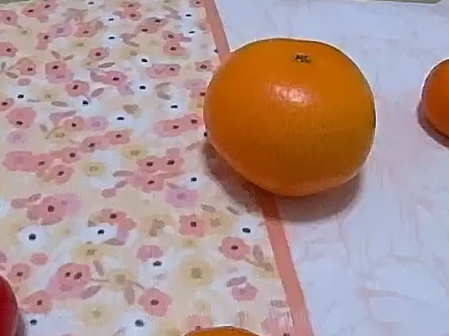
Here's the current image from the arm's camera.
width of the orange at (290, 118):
5.6 centimeters
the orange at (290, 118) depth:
18.8 centimeters
